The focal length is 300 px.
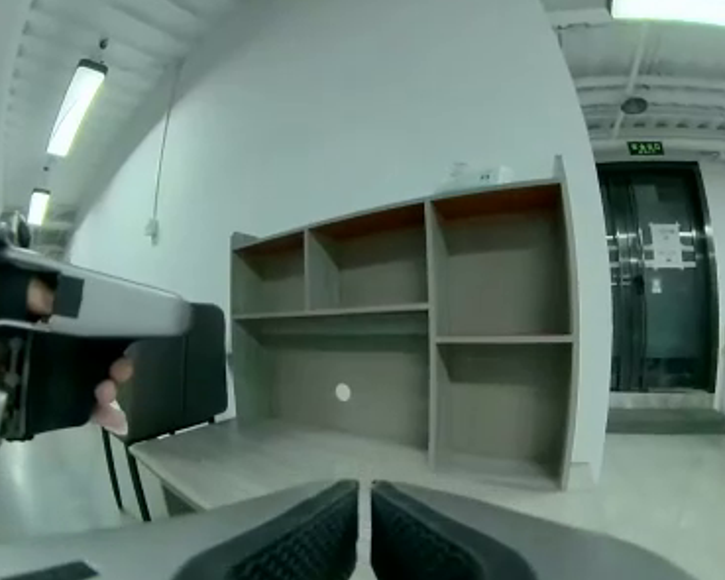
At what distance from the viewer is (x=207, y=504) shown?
1.287 ft

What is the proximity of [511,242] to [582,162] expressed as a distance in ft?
0.79

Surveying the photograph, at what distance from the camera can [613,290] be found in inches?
95.16

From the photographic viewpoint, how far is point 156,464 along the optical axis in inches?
20.31

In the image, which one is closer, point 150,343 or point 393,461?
point 393,461

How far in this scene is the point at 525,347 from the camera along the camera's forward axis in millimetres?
566

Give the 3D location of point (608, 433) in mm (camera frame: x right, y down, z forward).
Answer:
(2239, 1209, 2000)

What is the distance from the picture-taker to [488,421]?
1.919ft

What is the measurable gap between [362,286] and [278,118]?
73.7cm

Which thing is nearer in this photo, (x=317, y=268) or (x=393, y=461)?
(x=393, y=461)

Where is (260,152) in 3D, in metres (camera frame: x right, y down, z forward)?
(-0.378, -0.522, 1.065)

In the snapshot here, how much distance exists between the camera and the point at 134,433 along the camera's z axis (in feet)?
2.20

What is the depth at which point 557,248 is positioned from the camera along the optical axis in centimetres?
55.0

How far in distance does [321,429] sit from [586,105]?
2919mm

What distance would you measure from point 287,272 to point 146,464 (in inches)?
25.84

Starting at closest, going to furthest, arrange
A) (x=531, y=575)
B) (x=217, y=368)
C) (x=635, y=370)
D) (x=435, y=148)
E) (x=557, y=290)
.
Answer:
(x=531, y=575), (x=557, y=290), (x=435, y=148), (x=217, y=368), (x=635, y=370)

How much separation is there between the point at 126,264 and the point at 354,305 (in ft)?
6.41

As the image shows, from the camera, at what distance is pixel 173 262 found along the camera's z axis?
138.8cm

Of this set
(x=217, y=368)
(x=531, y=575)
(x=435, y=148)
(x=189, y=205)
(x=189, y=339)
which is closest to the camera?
(x=531, y=575)

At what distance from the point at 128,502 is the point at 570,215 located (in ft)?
5.84

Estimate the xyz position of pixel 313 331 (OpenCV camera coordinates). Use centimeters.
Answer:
(-14.5, 11.9, 85.9)

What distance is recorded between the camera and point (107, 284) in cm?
11.4

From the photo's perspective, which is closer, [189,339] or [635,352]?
[189,339]
